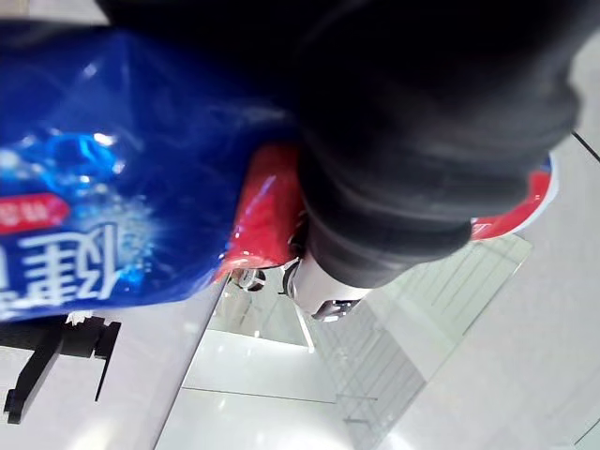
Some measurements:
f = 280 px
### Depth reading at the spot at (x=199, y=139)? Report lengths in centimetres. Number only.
6.3

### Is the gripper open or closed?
It's hard to tell, because only a blurry black part of it is in view.

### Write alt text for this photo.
A wrist-camera view of a shiny blue and red package beside a ribbed black gripper part, above a pale, reflective surface.

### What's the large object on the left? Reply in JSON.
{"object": "shiny blue and red plastic package with white Chinese lettering"}

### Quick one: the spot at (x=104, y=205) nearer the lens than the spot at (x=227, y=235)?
yes

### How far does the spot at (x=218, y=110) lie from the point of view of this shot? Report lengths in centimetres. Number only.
6.1

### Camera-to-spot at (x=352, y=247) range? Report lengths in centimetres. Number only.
7.5

